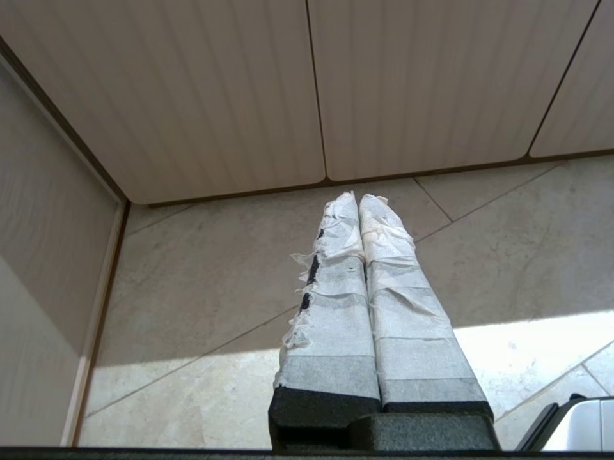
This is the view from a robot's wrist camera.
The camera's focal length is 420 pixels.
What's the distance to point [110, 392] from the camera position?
28.9 inches or so.
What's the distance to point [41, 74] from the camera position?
24.3 inches or so.
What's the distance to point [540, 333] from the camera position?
28.2 inches or so.
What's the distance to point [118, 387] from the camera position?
29.1 inches or so.
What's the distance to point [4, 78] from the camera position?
24.9 inches or so.
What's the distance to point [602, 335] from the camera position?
27.5 inches or so.
